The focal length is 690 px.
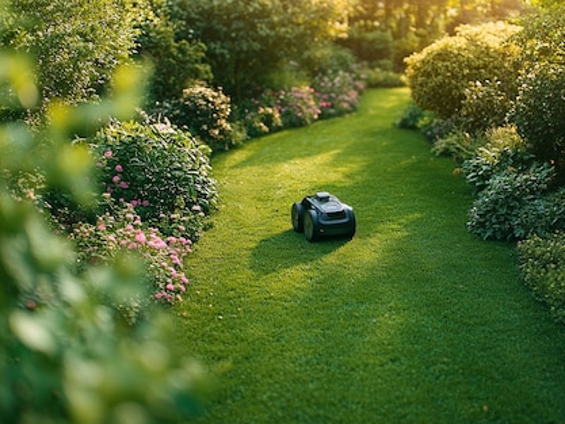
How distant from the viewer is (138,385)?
246cm

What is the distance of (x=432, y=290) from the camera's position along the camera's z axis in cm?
790

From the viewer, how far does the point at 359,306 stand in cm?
753

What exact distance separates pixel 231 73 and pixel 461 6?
15.0 metres

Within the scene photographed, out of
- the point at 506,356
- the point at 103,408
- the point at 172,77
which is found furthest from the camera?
the point at 172,77

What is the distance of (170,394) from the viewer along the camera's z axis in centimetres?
268

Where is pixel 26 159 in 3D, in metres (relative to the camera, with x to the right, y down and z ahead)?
(-1.20, -0.25, 3.27)

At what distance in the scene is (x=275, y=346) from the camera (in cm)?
681

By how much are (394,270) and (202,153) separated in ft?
15.3

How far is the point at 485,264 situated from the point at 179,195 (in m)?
4.46

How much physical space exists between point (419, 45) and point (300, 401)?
84.5ft

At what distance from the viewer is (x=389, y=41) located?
28075 mm

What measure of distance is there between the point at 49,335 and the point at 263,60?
55.2 feet

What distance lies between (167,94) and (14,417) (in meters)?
13.1

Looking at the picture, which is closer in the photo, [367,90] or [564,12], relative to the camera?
[564,12]

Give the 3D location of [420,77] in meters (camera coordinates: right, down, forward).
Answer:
(3.17, -3.07, 15.60)

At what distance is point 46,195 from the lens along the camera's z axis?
8.57m

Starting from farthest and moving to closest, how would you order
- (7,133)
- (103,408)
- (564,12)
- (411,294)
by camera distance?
(564,12) → (411,294) → (7,133) → (103,408)

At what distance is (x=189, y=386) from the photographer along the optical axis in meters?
2.73

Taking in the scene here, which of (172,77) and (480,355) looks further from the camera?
(172,77)

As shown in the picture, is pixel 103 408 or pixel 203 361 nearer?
pixel 103 408

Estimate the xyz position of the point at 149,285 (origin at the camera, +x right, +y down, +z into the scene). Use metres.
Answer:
(-1.46, 0.80, 7.63)

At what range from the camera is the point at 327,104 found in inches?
767
